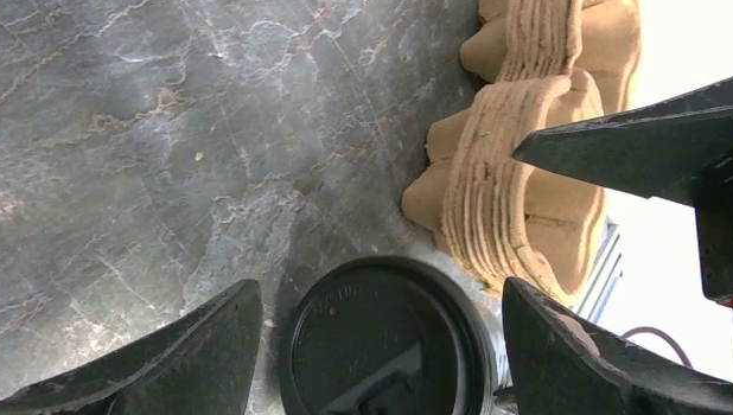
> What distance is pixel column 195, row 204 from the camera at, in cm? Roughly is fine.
19 cm
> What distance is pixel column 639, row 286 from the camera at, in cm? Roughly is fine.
67 cm
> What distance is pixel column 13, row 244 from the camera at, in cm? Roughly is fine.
14 cm
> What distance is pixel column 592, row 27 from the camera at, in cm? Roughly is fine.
33 cm
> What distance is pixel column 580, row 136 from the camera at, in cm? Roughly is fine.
17 cm
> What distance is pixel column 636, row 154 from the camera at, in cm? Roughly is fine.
17 cm
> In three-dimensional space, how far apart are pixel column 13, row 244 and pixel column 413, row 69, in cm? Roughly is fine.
20 cm
